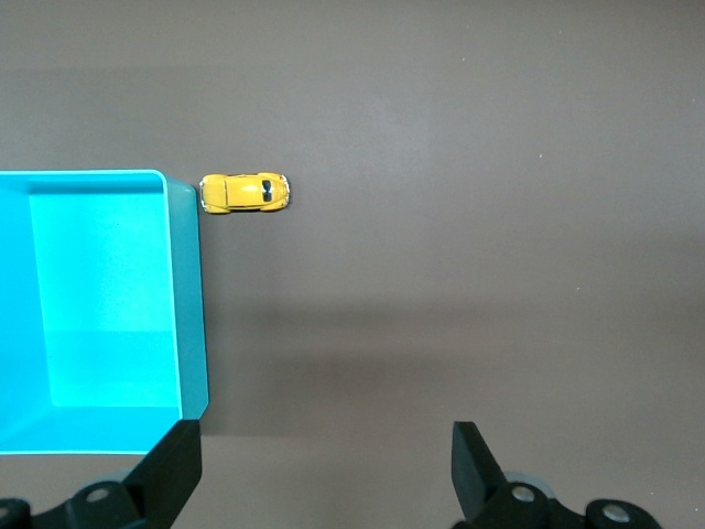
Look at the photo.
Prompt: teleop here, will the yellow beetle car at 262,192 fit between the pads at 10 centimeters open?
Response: yes

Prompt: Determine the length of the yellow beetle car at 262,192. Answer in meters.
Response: roughly 0.108 meters

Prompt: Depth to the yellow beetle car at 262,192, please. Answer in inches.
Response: roughly 20.3 inches

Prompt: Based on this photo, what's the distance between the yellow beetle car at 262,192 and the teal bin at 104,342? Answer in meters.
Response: roughly 0.308 meters

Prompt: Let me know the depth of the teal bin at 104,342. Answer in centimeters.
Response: roughly 57.9 centimeters

